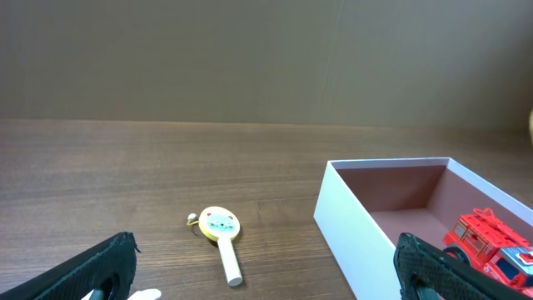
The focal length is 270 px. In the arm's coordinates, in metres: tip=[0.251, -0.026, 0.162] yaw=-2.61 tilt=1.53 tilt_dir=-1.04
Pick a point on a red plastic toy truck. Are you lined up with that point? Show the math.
Red plastic toy truck: at (484, 242)
Spot straight below the gripper: below the picture
Offset right in the picture: about 0.235 m
Offset up in the picture: about 0.129 m
Picture right, in the arm's axes = (cos(yaw), sin(yaw)) = (cos(-2.61), sin(-2.61)) = (-0.862, -0.507)
Picture up, in the arm's axes = (-sin(yaw), cos(yaw)) = (0.507, -0.862)
Move = offset right * picture right + offset up * picture up = 0.235 * (-0.862, -0.507) + 0.129 * (0.507, -0.862) = (-0.137, -0.230) m
Goal = tip + move = (0.251, -0.026) + (-0.137, -0.230) = (0.114, -0.256) m
Length of the move = sqrt((-0.137)^2 + (-0.230)^2) = 0.268 m
Lined up (within 0.02 m)? 0.268 >= 0.02, so no
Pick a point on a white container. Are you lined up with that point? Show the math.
White container: at (387, 197)
Spot straight below the gripper: below the picture
Offset right in the picture: about 0.185 m
Offset up in the picture: about 0.236 m
Picture right, in the arm's axes = (cos(yaw), sin(yaw)) = (cos(-2.61), sin(-2.61)) = (-0.862, -0.507)
Picture up, in the arm's axes = (-sin(yaw), cos(yaw)) = (0.507, -0.862)
Move = offset right * picture right + offset up * picture up = 0.185 * (-0.862, -0.507) + 0.236 * (0.507, -0.862) = (-0.040, -0.297) m
Goal = tip + move = (0.251, -0.026) + (-0.040, -0.297) = (0.211, -0.323) m
Length of the move = sqrt((-0.040)^2 + (-0.297)^2) = 0.300 m
Lined up (within 0.02 m)? 0.300 >= 0.02, so no
